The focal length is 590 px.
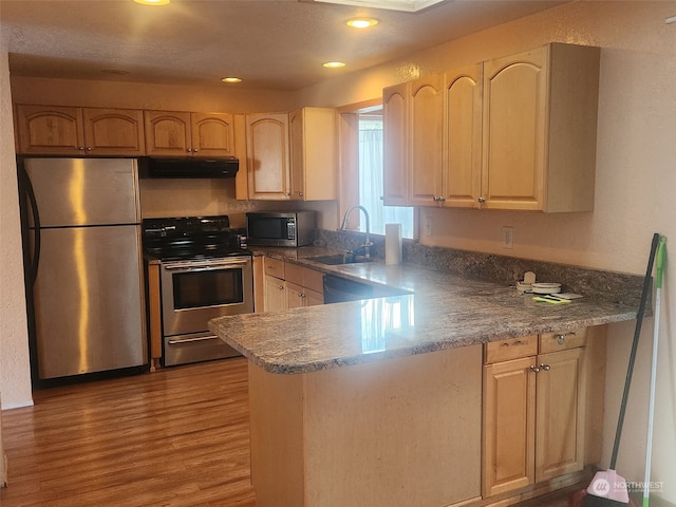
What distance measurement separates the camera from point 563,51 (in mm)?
2602

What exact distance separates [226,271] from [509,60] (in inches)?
116

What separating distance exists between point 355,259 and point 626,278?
6.88ft

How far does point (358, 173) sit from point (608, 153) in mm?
2549

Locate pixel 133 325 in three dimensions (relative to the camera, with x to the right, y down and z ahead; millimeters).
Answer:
(-1561, 553, 4523)

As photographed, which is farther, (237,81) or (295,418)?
(237,81)

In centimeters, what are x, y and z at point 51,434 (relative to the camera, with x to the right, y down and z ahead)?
(-167, 106, 346)

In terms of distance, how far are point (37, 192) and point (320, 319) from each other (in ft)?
8.78

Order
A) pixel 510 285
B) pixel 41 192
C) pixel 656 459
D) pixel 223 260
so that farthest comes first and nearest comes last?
pixel 223 260 > pixel 41 192 > pixel 510 285 > pixel 656 459

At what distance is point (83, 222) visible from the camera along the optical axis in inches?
168

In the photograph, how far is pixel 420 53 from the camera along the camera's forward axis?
12.6 ft

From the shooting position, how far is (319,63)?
14.0 ft

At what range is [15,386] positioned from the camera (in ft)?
12.8

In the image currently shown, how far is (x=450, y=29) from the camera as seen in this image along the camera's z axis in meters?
3.29

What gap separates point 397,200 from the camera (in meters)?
3.61

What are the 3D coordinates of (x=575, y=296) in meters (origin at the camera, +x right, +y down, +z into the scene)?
(1.12, 0.20, 2.80)

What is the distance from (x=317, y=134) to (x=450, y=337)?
298 centimetres

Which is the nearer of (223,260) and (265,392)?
(265,392)

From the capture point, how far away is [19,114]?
430 cm

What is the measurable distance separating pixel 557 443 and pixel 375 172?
9.95ft

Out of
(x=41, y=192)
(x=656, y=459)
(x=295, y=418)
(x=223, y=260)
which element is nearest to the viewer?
(x=295, y=418)

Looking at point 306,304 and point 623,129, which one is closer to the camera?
point 623,129

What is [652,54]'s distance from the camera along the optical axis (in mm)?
2508
